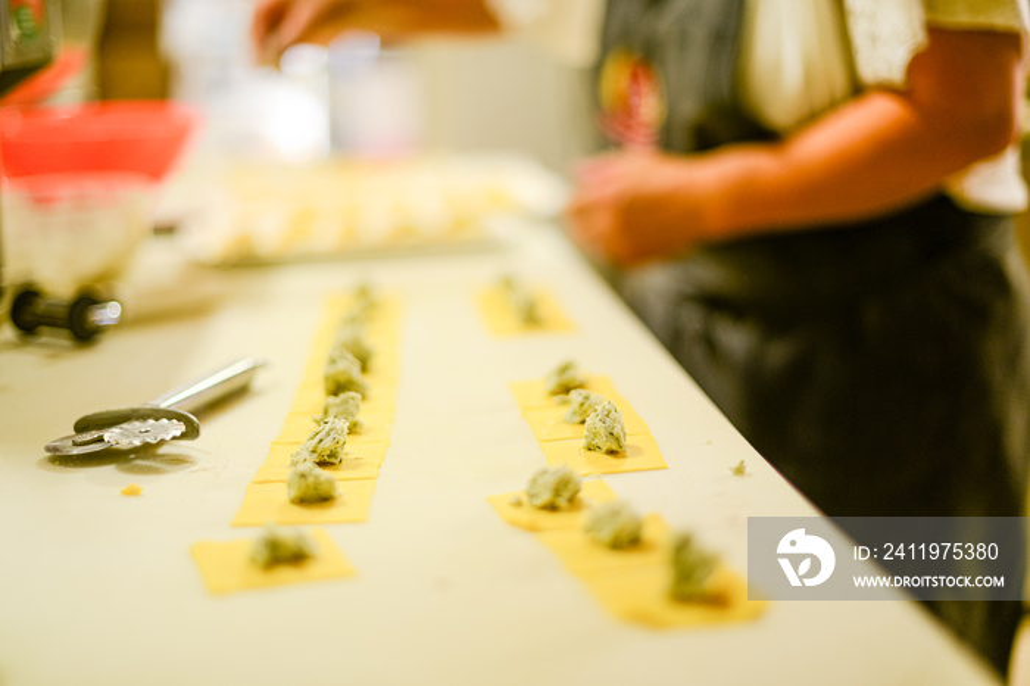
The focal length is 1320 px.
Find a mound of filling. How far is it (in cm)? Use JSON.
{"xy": [690, 570], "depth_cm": 64.9}
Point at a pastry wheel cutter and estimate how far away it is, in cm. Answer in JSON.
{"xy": [156, 414], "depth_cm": 81.0}
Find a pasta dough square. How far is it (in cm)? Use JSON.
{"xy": [661, 607], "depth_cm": 65.0}
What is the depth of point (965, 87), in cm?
92.0
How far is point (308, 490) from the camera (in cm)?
74.6
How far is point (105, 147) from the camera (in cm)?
117.2
